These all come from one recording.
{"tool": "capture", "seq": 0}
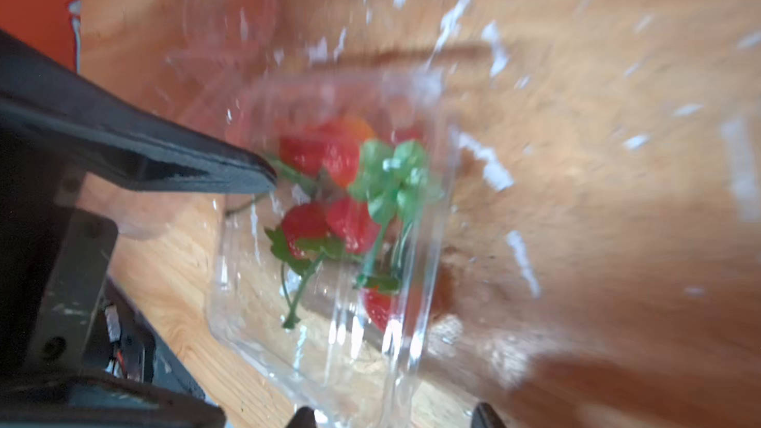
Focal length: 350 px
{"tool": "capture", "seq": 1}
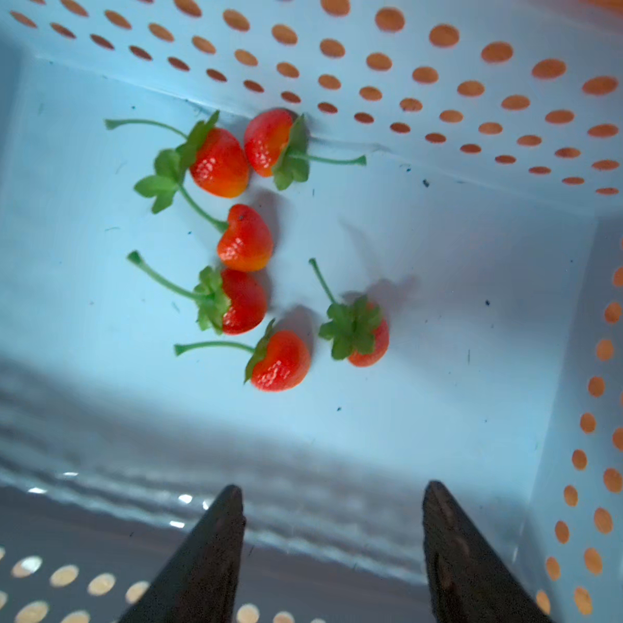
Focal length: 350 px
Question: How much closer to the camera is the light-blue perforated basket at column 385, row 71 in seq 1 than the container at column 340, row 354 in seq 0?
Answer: 4 cm.

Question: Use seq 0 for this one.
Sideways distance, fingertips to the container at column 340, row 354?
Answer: 3 cm left.

